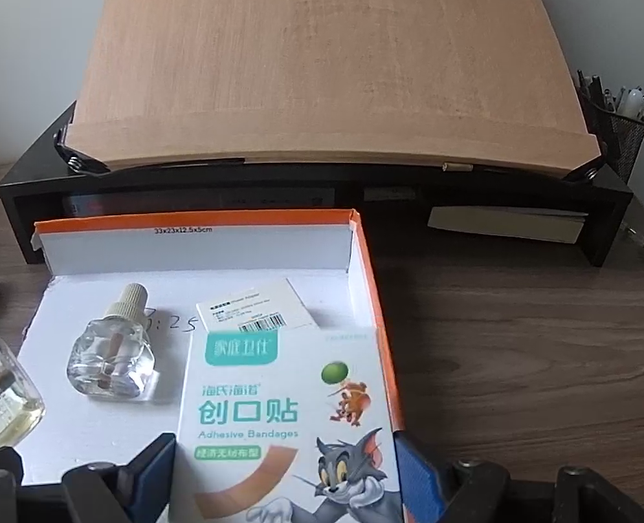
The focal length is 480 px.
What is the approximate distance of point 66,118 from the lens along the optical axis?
1.275 feet

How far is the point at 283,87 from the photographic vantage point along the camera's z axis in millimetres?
319

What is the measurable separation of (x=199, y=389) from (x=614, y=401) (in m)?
0.263

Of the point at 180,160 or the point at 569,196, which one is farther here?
the point at 569,196

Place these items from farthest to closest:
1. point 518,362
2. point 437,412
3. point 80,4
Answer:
1. point 80,4
2. point 518,362
3. point 437,412

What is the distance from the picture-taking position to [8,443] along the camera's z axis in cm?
14.7

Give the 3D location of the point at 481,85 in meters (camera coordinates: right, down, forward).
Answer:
(0.120, -0.134, 0.332)

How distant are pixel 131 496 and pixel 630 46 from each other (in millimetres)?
628

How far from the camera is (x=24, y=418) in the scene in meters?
0.156

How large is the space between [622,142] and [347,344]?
461mm

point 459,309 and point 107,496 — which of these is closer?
point 107,496

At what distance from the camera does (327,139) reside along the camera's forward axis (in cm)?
29.3

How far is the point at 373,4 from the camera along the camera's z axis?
1.144ft

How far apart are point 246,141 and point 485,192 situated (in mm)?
180

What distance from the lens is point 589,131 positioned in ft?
1.497

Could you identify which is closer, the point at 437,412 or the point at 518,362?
the point at 437,412

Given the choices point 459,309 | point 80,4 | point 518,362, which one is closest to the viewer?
point 518,362

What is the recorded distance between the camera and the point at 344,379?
138 mm

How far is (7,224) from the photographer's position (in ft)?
1.266

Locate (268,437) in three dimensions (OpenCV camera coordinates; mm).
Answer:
(-14, 47, 124)

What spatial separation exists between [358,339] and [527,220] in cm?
27.8

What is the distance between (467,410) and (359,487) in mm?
159

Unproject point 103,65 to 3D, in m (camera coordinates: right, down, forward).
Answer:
(-0.162, -0.156, 0.322)
